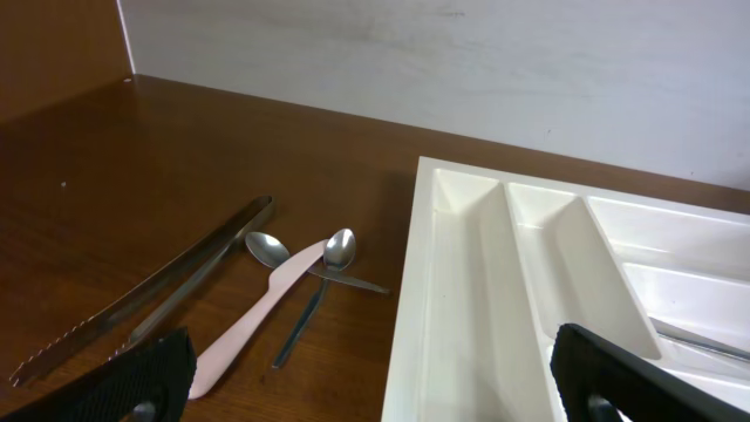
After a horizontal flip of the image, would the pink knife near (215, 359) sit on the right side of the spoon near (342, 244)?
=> yes
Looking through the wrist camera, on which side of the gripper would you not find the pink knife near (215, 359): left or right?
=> right
